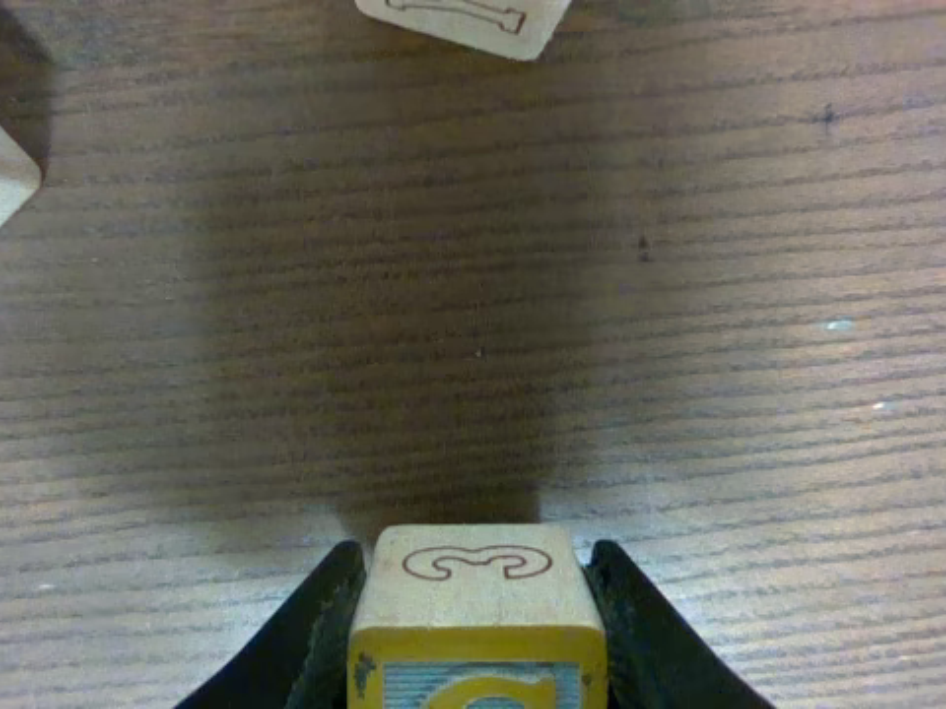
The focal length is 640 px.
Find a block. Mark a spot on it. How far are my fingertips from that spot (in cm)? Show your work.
Where the fingertips would meet: at (459, 582), depth: about 9.5 cm
Block: at (475, 627), depth: about 7.0 cm
Ahead = object depth - fingertip depth = 7.0 - 9.5 = -2.5 cm
Right of the fingertips: about 0.2 cm
Down from the fingertips: about -0.4 cm
Distance = sqrt(ahead^2 + right^2 + down^2) = sqrt((-2.5)^2 + 0.2^2 + (-0.4)^2) = 2.5 cm
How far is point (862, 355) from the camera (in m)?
0.115
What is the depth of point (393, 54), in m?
0.101
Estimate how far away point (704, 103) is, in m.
0.106
